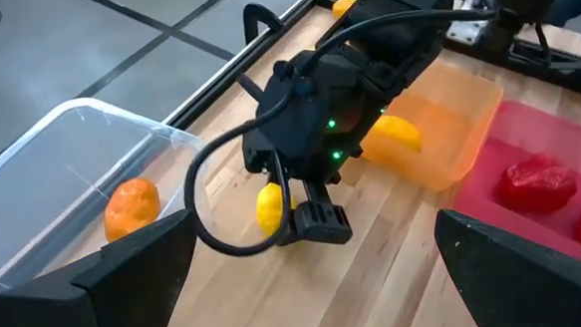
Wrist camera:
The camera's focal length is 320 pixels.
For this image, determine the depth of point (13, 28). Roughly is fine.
About 7 feet.

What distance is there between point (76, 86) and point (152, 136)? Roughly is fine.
About 6 feet.

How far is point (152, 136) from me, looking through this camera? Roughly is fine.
About 1 foot.

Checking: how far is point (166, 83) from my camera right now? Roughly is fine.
About 6 feet.

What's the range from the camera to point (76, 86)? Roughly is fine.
About 6 feet.

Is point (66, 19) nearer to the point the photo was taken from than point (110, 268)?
No.

